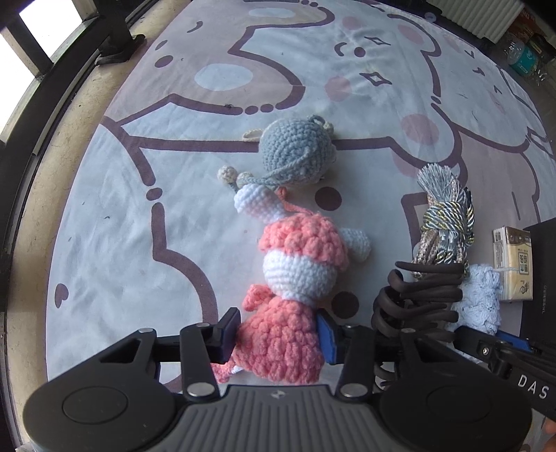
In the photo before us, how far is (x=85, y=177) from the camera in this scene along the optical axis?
0.688ft

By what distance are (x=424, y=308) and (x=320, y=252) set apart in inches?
3.00

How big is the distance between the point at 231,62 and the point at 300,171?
0.185m

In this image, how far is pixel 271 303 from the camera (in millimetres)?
149

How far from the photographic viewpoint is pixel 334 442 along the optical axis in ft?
0.142

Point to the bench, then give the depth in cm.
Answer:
[122,226], 19.8 cm

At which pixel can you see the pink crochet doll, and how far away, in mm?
[292, 278], 146 mm

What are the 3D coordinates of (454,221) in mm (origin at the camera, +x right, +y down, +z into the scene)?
(140, -26, 169)

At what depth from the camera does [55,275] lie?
19.3 centimetres

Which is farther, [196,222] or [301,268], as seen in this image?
[196,222]

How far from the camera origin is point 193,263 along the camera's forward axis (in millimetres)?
193

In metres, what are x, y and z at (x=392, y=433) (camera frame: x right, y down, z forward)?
(0.026, 0.040, 0.043)

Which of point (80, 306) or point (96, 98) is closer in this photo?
point (80, 306)

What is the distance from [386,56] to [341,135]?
173 mm

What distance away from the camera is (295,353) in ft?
0.428

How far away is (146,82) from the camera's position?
22.8cm

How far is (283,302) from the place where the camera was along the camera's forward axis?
14.6 cm

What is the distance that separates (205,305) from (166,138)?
0.518ft

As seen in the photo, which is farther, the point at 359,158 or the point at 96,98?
the point at 96,98
